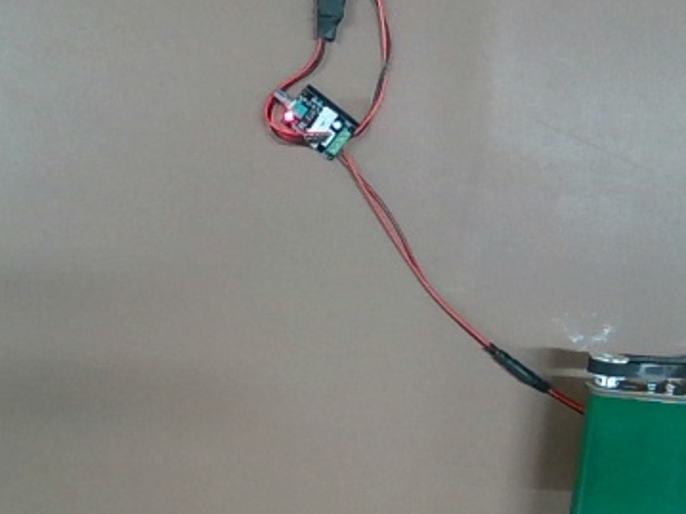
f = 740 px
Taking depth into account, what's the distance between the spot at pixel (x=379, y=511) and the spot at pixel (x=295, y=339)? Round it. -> 6 inches
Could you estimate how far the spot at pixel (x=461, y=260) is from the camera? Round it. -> 23 inches
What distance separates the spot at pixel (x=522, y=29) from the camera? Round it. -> 22 inches
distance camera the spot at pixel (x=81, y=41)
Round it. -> 22 inches
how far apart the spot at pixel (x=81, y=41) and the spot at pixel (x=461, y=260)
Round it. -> 13 inches
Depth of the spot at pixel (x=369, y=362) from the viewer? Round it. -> 23 inches
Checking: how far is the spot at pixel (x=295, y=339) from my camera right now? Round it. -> 23 inches
